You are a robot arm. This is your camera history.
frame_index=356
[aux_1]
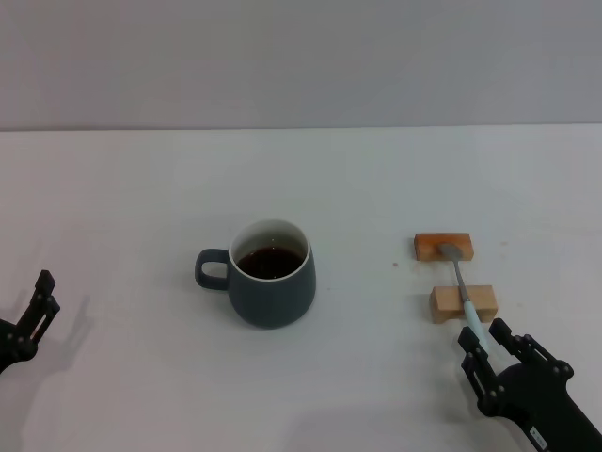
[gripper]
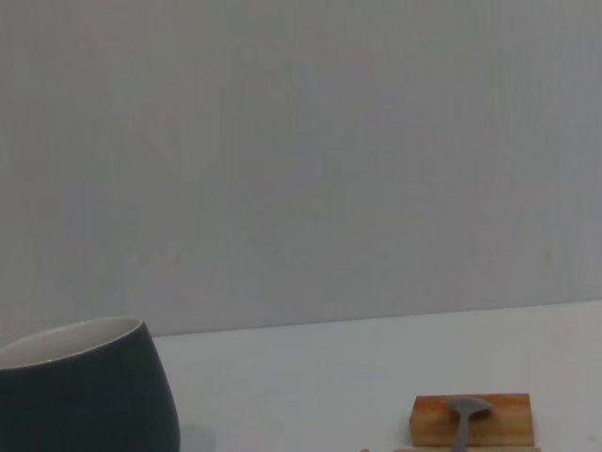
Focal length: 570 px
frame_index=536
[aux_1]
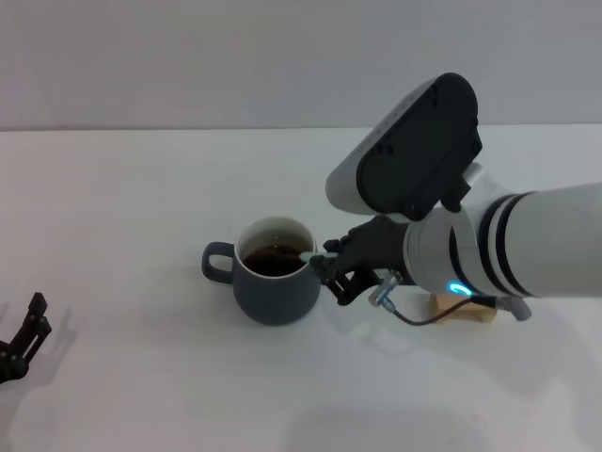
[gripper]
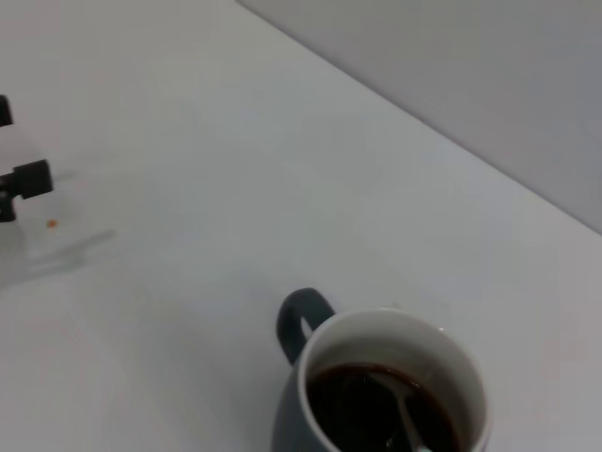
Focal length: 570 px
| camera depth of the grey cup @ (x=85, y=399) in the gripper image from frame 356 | 27.6 cm |
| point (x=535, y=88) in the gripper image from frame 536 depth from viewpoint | 40.0 cm |
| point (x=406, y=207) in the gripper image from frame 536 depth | 42.4 cm |
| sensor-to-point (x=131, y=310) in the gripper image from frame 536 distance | 33.5 cm |
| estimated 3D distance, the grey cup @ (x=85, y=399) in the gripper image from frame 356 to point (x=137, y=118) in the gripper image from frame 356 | 33.5 cm |
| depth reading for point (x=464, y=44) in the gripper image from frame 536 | 41.5 cm |
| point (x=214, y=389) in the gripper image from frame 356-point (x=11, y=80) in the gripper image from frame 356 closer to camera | Point (x=214, y=389) in the gripper image from frame 356 |
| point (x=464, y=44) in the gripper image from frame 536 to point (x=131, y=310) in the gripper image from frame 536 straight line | 29.4 cm |
